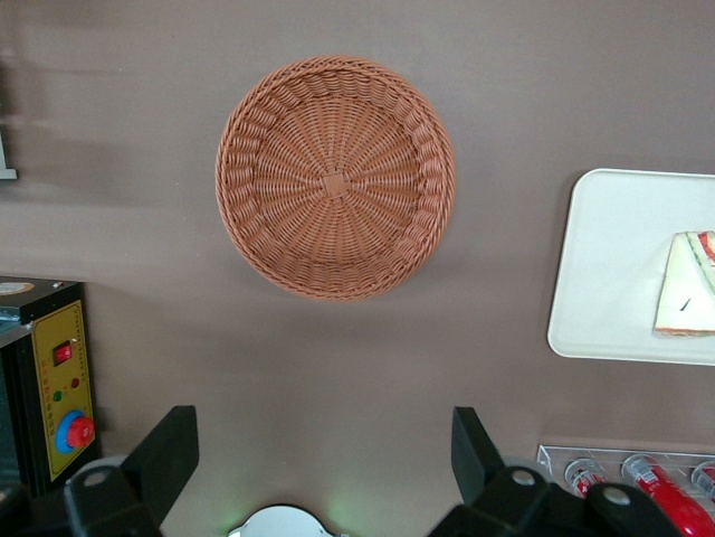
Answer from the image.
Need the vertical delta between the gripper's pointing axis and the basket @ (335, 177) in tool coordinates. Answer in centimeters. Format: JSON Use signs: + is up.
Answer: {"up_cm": 11.0}
